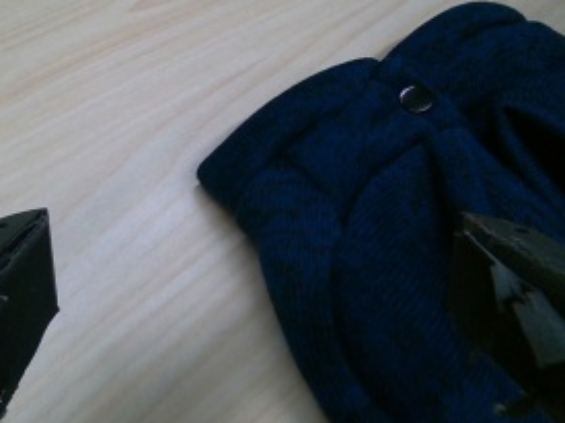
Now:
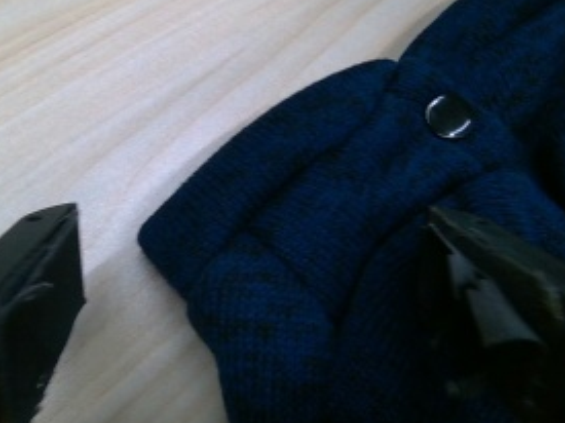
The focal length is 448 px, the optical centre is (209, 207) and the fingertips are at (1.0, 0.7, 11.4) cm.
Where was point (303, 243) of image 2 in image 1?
[317, 162]
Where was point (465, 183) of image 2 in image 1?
[427, 138]
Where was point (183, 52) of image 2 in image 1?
[223, 56]
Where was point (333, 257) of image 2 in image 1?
[338, 172]
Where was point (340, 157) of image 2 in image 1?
[340, 114]
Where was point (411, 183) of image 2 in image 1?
[391, 135]
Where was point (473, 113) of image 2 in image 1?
[432, 97]
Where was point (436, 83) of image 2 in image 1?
[406, 75]
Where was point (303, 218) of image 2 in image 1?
[316, 148]
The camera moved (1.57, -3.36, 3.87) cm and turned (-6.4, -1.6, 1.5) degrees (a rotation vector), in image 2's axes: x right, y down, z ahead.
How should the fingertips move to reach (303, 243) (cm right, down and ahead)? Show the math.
Same point in image 1: (317, 162)
Lens distortion: small
Corrected for the turn = (317, 162) rotated by (6.4, 1.6, -1.5) degrees = (331, 107)
Parallax in y = 107 - 243 = -136 px
Pixels from centre = 107 - 207 = -100 px
Depth = (focal length · move down - pixels from centre · move ahead) / parallax = (448 · (-3.36) - (-100) · 3.87) / (-136) = (-1505.28 - (-387)) / (-136) = -1118.28 / (-136) = 8.2 cm
Right of the camera = (x - centre x) · depth / focal length = (303 - 209) · 8.2 / 448 = 1.7 cm
Down from the camera = (y - centre y) · depth / focal length = (243 - 207) · 8.2 / 448 = 0.7 cm
Offset = (right, down, depth) - fingertips = (1.7, 0.7, 8.2) - (1.0, 0.7, 11.4) = (0.7, 0.0, -3.2) cm
Would the fingertips close on that exact spot? maybe
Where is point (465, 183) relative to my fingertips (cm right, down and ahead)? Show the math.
Same point in image 1: (427, 138)
Lens distortion: small
Corrected for the turn = (427, 138) rotated by (6.4, 1.6, -1.5) degrees = (446, 78)
Parallax in y = 78 - 183 = -105 px
Pixels from centre = 78 - 207 = -129 px
Depth = (focal length · move down - pixels from centre · move ahead) / parallax = (448 · (-3.36) - (-129) · 3.87) / (-105) = (-1505.28 - (-499.23)) / (-105) = -1006.05 / (-105) = 9.6 cm
Right of the camera = (x - centre x) · depth / focal length = (465 - 209) · 9.6 / 448 = 5.5 cm
Down from the camera = (y - centre y) · depth / focal length = (183 - 207) · 9.6 / 448 = -0.5 cm
Offset = (right, down, depth) - fingertips = (5.5, -0.5, 9.6) - (1.0, 0.7, 11.4) = (4.5, -1.2, -1.8) cm
Would the fingertips close on that exact spot? maybe
